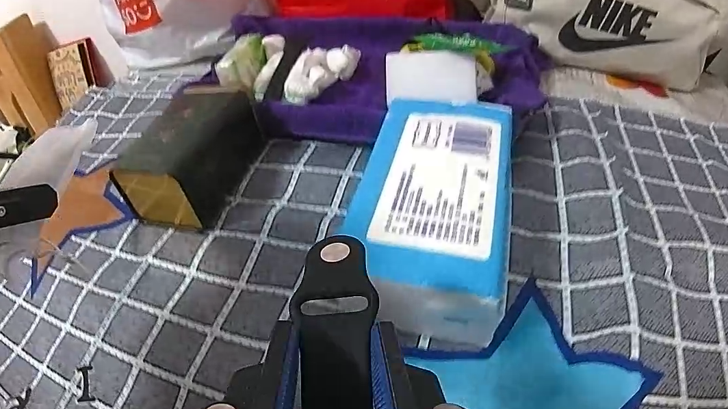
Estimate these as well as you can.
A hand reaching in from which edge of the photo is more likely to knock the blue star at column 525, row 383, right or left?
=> right
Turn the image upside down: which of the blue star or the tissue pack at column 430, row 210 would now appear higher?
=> the blue star
